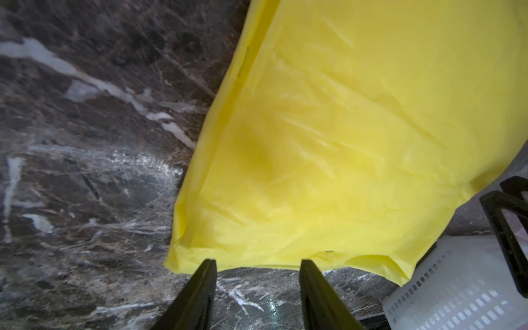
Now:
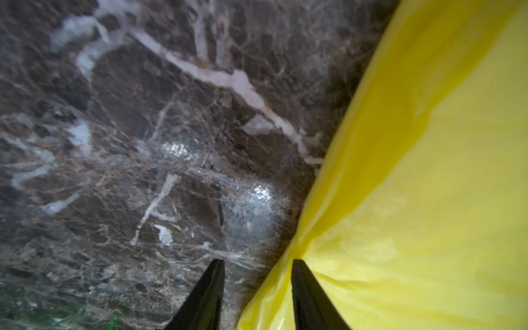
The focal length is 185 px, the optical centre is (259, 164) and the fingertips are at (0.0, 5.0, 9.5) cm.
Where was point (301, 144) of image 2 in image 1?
[135, 102]
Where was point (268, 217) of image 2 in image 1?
[142, 180]
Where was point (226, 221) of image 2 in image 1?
[100, 193]
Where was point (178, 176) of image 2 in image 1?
[21, 158]
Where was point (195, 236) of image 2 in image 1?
[77, 216]
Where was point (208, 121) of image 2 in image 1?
[23, 95]
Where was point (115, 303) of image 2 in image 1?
[24, 310]
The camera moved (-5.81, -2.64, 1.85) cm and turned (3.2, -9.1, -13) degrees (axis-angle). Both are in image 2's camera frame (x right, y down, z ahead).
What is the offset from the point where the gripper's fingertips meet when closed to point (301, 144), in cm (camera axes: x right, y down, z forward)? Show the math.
In image 1: (135, 102)
Lens distortion: small
With the camera's turn undone = (135, 102) rotated by (-3.2, 9.1, 13) degrees = (189, 97)
Disparity in x = 189 - 301 = -112 px
Pixels from centre = 189 - 259 = -70 px
Depth = (focal length * move right - pixels from centre * move ahead) / disparity = (185 * (-5.81) - (-70) * 1.85) / (-112) = (-1074.85 - (-129.5)) / (-112) = -945.35 / (-112) = 8.4 cm
Right of the camera = (x - centre x) * depth / focal length = (301 - 259) * 8.4 / 185 = 1.9 cm
Down from the camera = (y - centre y) * depth / focal length = (144 - 164) * 8.4 / 185 = -0.9 cm
From the fingertips = (right, down, depth) - fingertips = (1.9, -0.9, 8.4) - (0.0, 5.0, 9.5) = (1.9, -5.9, -1.1) cm
Between the fingers? no
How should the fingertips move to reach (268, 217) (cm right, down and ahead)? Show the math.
In image 1: (142, 180)
Lens distortion: small
With the camera's turn undone = (142, 180) rotated by (-3.2, 9.1, 13) degrees = (178, 167)
Disparity in x = 178 - 268 = -90 px
Pixels from centre = 178 - 259 = -81 px
Depth = (focal length * move right - pixels from centre * move ahead) / disparity = (185 * (-5.81) - (-81) * 1.85) / (-90) = (-1074.85 - (-149.85)) / (-90) = -925 / (-90) = 10.3 cm
Right of the camera = (x - centre x) * depth / focal length = (268 - 259) * 10.3 / 185 = 0.5 cm
Down from the camera = (y - centre y) * depth / focal length = (217 - 164) * 10.3 / 185 = 3.0 cm
From the fingertips = (right, down, depth) - fingertips = (0.5, 3.0, 10.3) - (0.0, 5.0, 9.5) = (0.5, -2.0, 0.8) cm
Between the fingers? no
